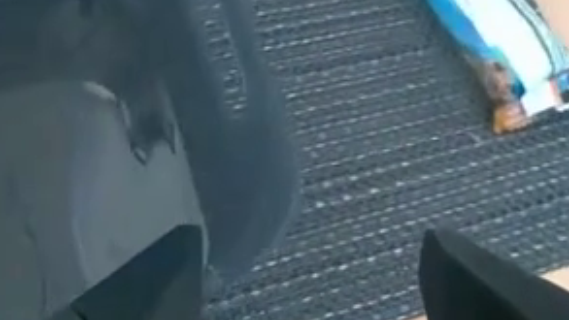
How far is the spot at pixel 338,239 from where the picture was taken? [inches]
Looks like 8.5 inches.
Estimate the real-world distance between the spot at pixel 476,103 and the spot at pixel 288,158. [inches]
About 3.2 inches apart.
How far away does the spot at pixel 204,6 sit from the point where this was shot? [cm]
About 23.6 centimetres.
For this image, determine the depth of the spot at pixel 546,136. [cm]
Looks like 25.1 centimetres.
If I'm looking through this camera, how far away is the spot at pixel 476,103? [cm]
The spot at pixel 476,103 sits about 24.9 centimetres away.
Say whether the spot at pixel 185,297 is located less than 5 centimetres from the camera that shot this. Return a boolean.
false
